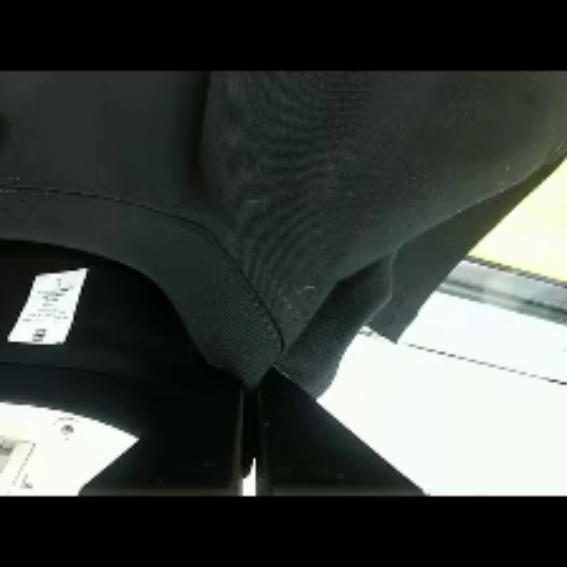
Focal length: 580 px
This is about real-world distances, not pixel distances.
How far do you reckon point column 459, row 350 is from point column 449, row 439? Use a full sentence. Taking depth into account, point column 459, row 350 and point column 449, row 439 are 6.9cm apart.
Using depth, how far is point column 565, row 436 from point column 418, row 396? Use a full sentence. Measured in 3D, the distance from point column 565, row 436 to point column 418, row 396 is 11.0cm.
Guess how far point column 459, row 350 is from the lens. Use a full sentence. Point column 459, row 350 appears at a camera distance of 39.4cm.
